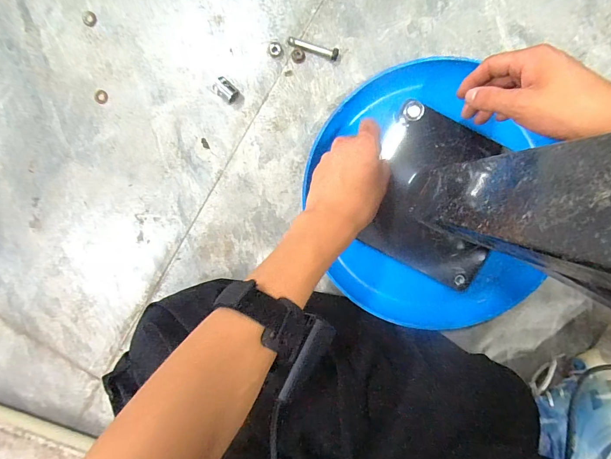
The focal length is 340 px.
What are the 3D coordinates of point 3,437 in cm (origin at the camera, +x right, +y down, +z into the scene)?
(-41.0, 28.3, 46.0)

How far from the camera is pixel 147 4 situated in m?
0.405

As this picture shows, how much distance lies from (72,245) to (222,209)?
206 millimetres

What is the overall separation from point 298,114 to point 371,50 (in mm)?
111

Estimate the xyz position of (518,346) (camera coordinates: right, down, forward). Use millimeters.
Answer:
(261, 143, 413)

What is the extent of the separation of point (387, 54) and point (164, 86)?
10.56 inches

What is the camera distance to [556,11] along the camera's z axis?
1.223 ft

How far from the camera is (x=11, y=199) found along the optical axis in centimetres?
44.5

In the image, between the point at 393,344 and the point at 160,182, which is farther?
the point at 160,182

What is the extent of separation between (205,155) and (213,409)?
0.310 meters

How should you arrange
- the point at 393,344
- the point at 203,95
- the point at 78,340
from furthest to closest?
the point at 78,340 > the point at 203,95 > the point at 393,344

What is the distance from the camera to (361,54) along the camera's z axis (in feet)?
1.292

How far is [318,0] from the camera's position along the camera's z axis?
0.391 metres

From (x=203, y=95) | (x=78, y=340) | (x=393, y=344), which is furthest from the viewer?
(x=78, y=340)

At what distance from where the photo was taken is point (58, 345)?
0.462 m

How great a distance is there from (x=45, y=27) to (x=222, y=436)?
508mm

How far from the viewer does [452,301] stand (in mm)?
391

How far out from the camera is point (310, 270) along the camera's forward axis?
0.841 ft

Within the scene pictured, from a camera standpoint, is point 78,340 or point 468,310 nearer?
point 468,310

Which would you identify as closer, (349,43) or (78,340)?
(349,43)

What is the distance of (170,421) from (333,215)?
182 millimetres

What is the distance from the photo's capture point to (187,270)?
1.433 feet

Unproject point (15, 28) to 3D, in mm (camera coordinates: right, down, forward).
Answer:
(-357, -247, 422)
